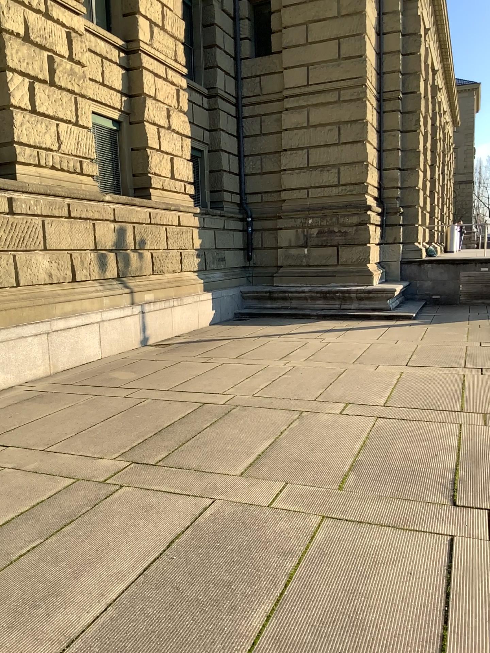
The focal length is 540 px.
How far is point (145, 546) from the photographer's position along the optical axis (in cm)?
305

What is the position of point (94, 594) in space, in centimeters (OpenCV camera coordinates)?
(-73, 134, 263)

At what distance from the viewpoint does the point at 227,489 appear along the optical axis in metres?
3.75

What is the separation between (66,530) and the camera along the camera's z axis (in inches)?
128

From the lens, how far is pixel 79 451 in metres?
4.45

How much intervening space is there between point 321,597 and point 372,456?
5.84 feet

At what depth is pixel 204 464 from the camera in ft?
13.8

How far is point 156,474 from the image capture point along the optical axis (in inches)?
159

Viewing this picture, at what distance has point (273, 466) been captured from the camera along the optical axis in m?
4.11

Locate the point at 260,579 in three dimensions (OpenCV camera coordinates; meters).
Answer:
(0.08, 1.29, 2.69)

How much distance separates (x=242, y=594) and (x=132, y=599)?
52 cm

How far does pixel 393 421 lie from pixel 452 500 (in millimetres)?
1524

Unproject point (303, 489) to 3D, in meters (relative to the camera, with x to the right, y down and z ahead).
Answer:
(0.41, 1.16, 3.69)

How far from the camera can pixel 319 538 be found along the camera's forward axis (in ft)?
10.0

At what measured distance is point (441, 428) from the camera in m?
4.66
